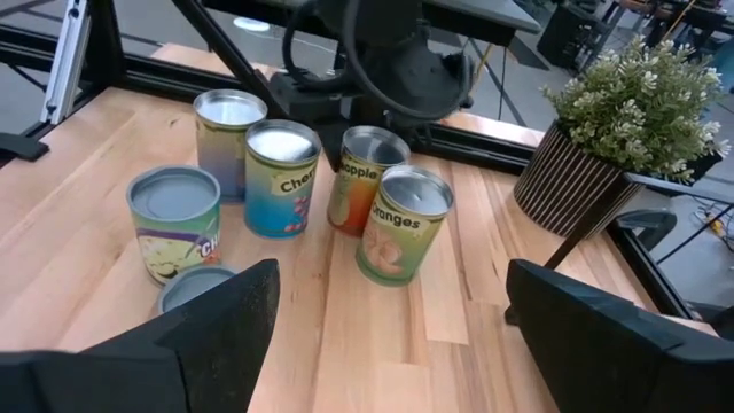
Give your best guess for how wide the tin at [281, 142] is.
6.2 centimetres.

How far is the tin at [281, 142] from where the picture was taken?
33.8 centimetres.

How long is the tin at [281, 142]?
11.4 centimetres.

Find the depth of the silver-topped can at [231, 109].
35.6 centimetres.

